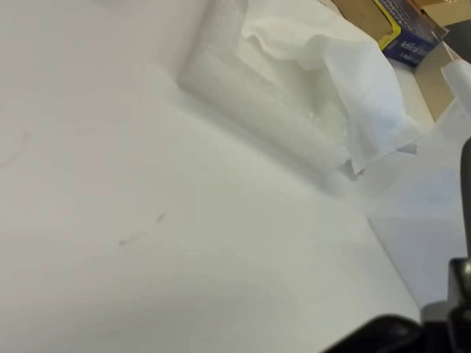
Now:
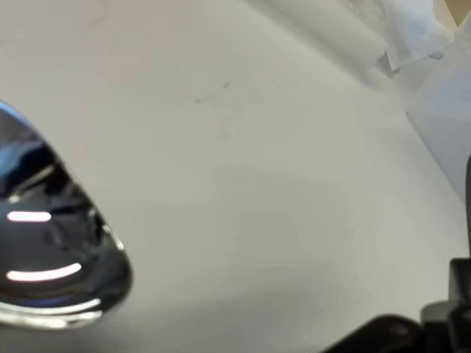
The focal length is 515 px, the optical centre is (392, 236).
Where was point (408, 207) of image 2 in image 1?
hidden
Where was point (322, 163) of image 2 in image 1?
[265, 297]
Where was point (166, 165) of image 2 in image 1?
[68, 334]
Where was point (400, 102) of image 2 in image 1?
[362, 207]
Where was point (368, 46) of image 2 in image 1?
[330, 154]
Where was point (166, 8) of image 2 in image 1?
[101, 133]
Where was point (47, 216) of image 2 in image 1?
out of view
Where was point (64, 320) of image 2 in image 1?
out of view
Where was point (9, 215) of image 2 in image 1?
out of view
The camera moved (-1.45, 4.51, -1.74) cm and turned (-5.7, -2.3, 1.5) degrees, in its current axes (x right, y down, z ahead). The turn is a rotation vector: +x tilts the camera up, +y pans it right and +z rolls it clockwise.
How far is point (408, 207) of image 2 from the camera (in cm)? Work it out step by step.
In image 1: hidden, so can't triangulate
Depth ~ 31.8 cm
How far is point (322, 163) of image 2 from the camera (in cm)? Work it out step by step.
In image 1: (265, 297)
Lens distortion: small
Corrected for the turn = (265, 297) rotated by (5.7, 2.3, -1.5) degrees = (288, 248)
Parallax in y = 248 - 163 = 85 px
Pixels from centre = 248 - 236 = 12 px
Depth = (focal length * move down - pixels from centre * move ahead) / parallax = (515 * 4.51 - 12 * (-1.74)) / 85 = (2322.65 - (-20.88)) / 85 = 2343.53 / 85 = 27.6 cm
